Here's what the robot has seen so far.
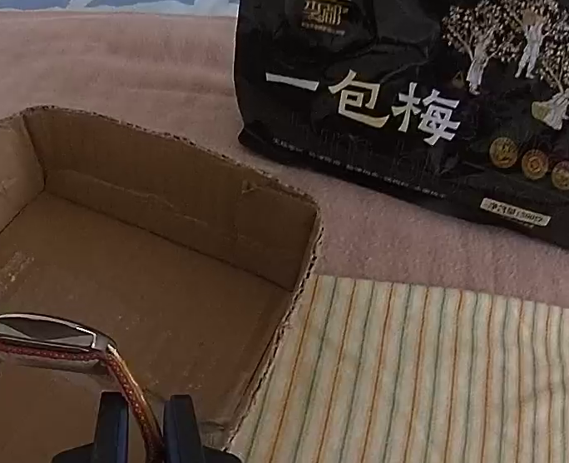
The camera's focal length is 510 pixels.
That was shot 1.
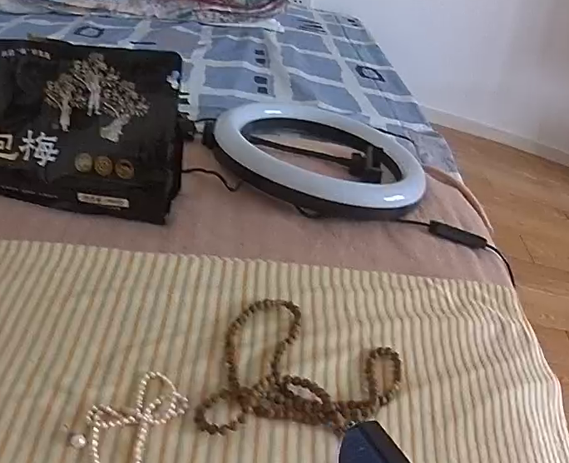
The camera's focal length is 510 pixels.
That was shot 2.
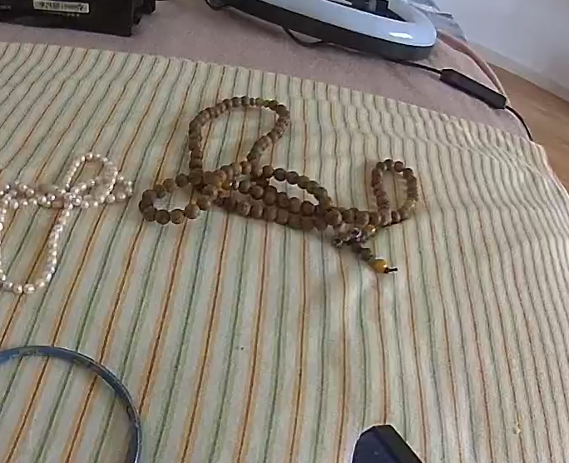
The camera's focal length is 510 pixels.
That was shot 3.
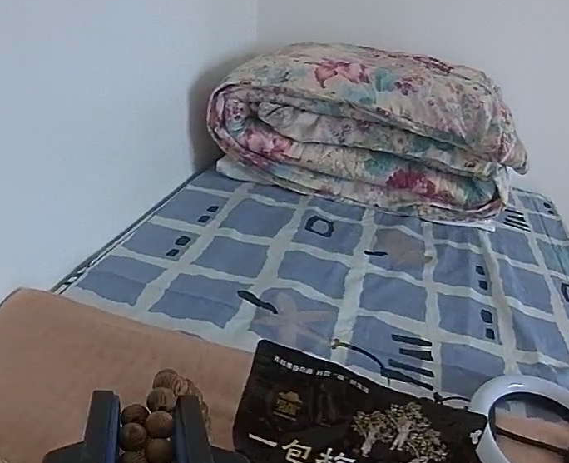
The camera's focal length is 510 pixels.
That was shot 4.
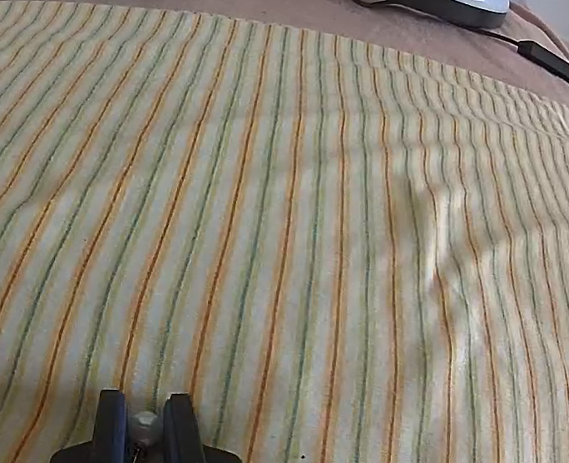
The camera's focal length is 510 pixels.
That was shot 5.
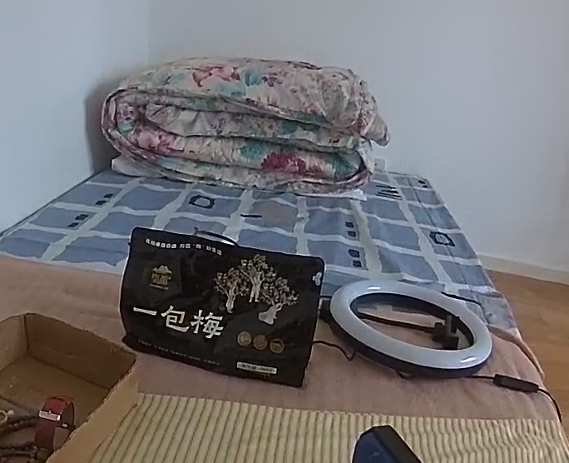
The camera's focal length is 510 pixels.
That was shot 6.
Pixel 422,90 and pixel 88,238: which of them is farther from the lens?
pixel 422,90
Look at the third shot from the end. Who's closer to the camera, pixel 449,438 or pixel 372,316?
pixel 449,438
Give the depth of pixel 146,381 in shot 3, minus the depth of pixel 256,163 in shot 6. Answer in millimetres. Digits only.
-1164
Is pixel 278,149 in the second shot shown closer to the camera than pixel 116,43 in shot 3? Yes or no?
No
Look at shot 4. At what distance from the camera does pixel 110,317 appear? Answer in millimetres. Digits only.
678
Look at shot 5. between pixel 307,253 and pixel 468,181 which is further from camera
pixel 468,181
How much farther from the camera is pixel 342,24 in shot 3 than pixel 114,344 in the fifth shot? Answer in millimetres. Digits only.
283
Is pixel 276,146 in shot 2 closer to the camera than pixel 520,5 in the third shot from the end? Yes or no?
Yes
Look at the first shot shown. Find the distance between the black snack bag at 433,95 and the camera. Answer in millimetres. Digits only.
270
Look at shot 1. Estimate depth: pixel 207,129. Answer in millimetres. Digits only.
333
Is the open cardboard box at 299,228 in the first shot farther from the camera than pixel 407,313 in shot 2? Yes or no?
No
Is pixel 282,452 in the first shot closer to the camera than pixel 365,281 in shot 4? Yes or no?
Yes
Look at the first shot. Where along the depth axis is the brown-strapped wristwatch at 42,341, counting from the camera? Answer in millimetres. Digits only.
110
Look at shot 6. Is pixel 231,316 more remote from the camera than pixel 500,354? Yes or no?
No
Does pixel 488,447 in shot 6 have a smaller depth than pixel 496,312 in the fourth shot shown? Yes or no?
Yes
